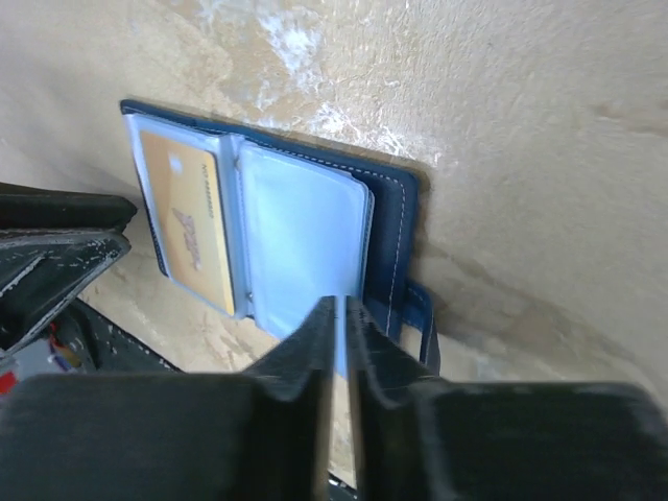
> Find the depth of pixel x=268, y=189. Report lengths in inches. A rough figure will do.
The depth of pixel x=268, y=189 is 6 in.
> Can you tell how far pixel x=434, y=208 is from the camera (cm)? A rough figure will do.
The estimated depth of pixel x=434, y=208 from the camera is 13 cm.
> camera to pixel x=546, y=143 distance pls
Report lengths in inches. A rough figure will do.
Pixel x=546, y=143 lies at roughly 4 in from the camera.
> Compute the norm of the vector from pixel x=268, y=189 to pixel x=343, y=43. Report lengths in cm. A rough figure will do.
A string stretched from pixel x=268, y=189 to pixel x=343, y=43 would measure 6 cm.
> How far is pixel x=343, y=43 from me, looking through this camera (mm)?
The distance from the camera to pixel x=343, y=43 is 125 mm.
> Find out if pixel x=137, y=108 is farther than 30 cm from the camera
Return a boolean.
false
